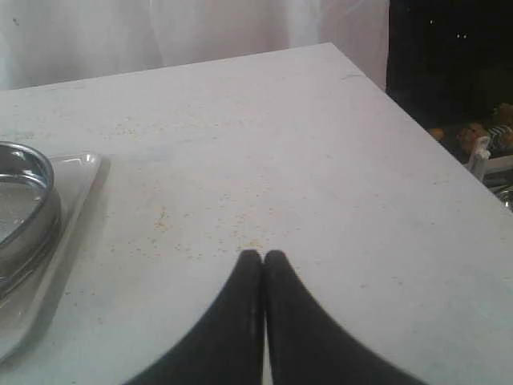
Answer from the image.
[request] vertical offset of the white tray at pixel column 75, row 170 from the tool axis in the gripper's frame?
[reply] 3.0 inches down.
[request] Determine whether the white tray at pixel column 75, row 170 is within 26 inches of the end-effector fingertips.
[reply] Yes.
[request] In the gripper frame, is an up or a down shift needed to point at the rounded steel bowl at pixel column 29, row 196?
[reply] Down.
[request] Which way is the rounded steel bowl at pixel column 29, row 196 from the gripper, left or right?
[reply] left
